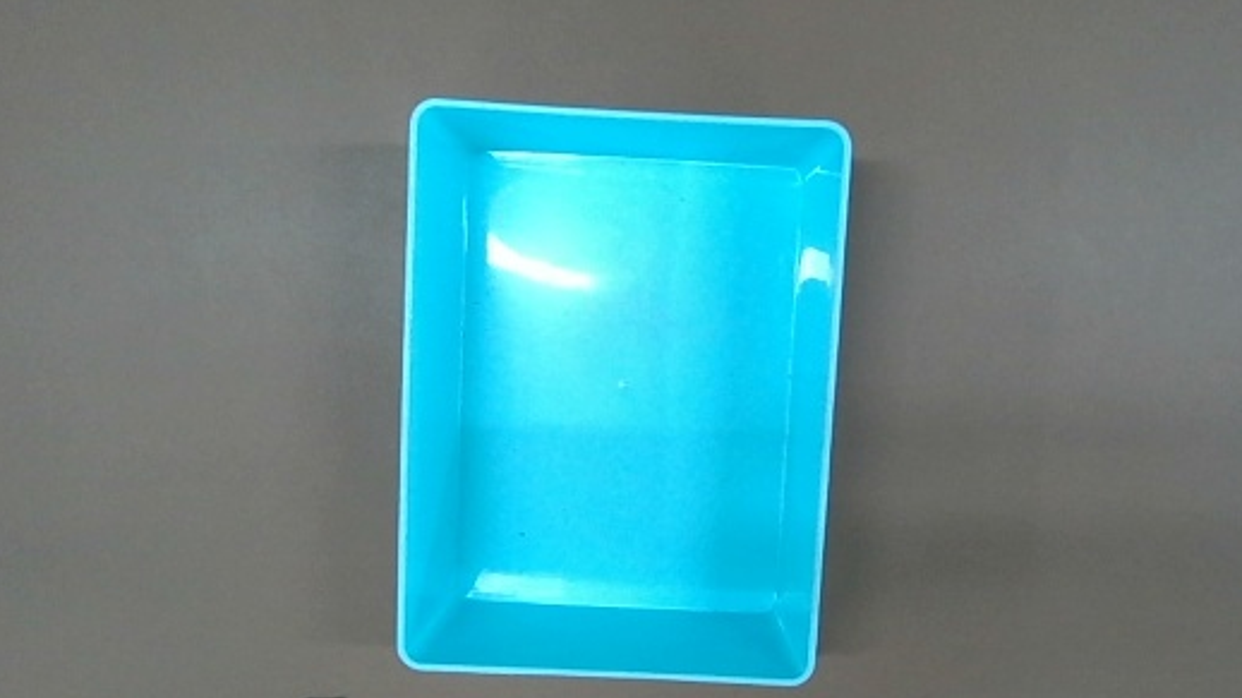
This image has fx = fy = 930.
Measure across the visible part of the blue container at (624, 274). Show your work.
Real size: about 32.3 cm
Opposite edges: (601, 676), (633, 113)
Size in pixels = sqrt((633 - 601)^2 + (676 - 113)^2) = 564 px
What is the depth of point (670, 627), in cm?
60.9
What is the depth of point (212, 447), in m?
0.62
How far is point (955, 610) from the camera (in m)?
0.64
